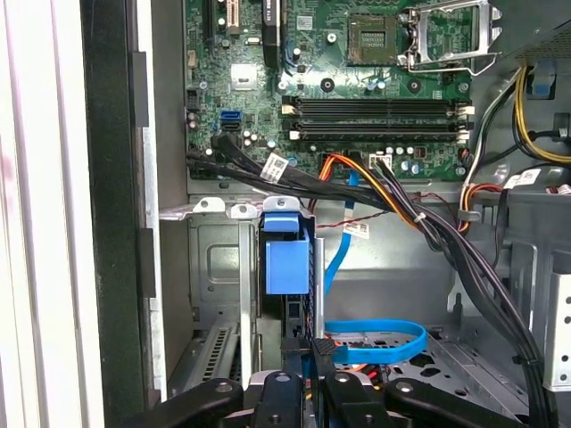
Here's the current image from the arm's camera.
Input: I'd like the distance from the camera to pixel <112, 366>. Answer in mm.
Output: around 157 millimeters
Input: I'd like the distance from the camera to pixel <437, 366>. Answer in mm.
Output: around 282 millimeters
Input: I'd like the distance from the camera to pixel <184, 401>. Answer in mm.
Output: around 99 millimeters
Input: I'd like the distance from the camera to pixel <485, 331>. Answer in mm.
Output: around 297 millimeters
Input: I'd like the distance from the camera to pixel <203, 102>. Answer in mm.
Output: around 300 millimeters
